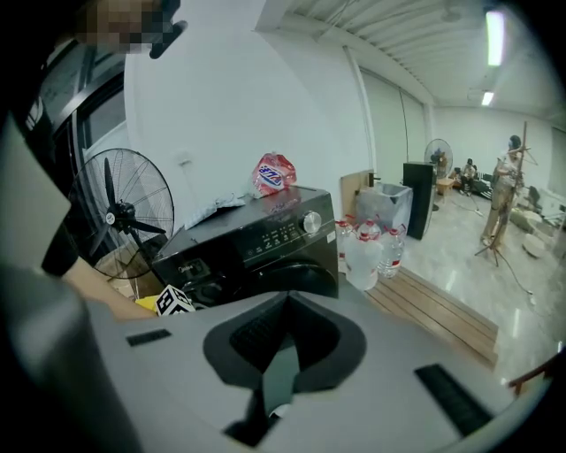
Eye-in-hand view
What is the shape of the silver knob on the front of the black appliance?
Round
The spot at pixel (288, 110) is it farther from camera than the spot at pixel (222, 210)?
yes
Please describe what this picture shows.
A wide-angle view from above a grey gripper shows a white-walled room with a black front-loading appliance topped by a red and white package, a large fan to the left, clear plastic bottles to the right, and people in the background.
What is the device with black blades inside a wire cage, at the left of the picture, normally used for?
Circulating air for cooling
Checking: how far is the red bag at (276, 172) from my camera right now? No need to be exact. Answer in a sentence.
The distance between the lens and the red bag at (276, 172) is 60 centimetres.
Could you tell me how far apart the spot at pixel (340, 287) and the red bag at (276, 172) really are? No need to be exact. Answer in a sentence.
Measured point to point, the spot at pixel (340, 287) and the red bag at (276, 172) are 103 centimetres apart.
